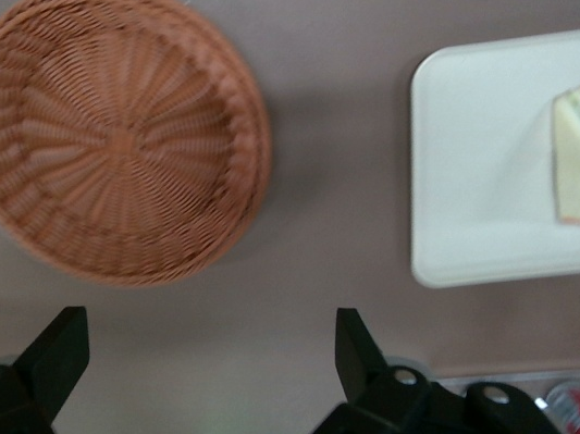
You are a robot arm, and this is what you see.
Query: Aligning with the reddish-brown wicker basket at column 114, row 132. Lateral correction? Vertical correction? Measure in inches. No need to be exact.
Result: 5 inches to the left, 2 inches up
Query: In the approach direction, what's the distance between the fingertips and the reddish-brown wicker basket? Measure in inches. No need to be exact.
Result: 11 inches
